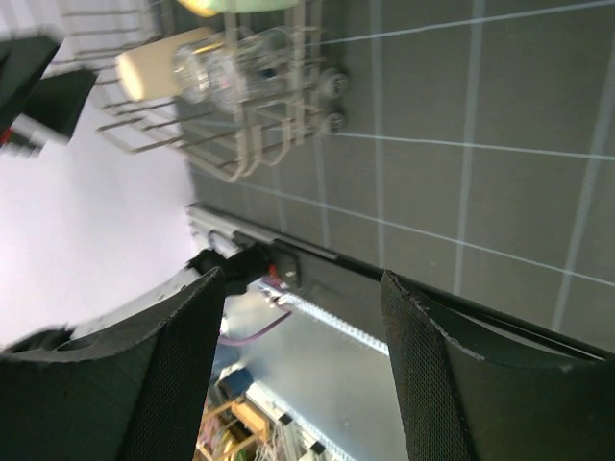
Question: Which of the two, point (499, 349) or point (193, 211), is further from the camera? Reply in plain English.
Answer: Measured from the camera, the farther of point (499, 349) and point (193, 211) is point (193, 211).

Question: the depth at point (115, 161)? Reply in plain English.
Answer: The photo places point (115, 161) at a depth of 31.2 in.

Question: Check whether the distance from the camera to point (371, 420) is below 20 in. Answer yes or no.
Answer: no

